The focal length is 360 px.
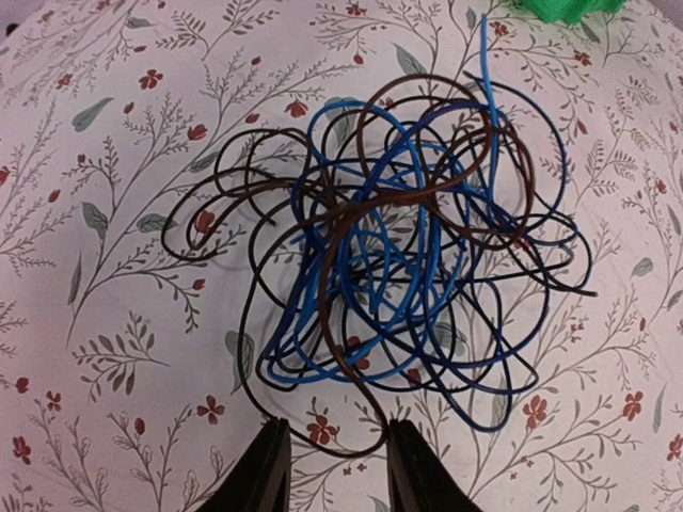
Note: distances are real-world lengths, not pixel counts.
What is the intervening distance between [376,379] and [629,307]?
15.5 cm

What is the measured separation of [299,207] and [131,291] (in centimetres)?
9.2

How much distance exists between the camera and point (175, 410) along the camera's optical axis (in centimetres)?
14.4

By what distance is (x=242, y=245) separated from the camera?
0.17 meters

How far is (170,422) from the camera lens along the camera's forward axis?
14.2 cm

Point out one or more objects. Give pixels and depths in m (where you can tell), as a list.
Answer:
- floral bench (97, 427): 0.138 m
- cables (395, 245)

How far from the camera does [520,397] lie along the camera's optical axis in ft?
0.49

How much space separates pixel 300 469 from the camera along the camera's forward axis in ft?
0.46

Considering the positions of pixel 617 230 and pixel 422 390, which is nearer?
pixel 422 390

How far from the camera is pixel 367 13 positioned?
21.0cm

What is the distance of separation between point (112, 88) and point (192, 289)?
15.0cm

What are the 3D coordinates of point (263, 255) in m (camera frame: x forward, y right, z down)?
(0.164, -0.034, 0.002)

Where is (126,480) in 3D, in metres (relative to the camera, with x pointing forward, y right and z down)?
(0.132, -0.103, 0.111)

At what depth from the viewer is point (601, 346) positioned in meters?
0.16

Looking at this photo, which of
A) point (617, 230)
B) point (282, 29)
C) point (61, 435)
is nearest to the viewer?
point (61, 435)

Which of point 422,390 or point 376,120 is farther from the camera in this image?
point 376,120

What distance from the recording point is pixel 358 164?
177mm

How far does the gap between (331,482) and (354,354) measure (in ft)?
0.20
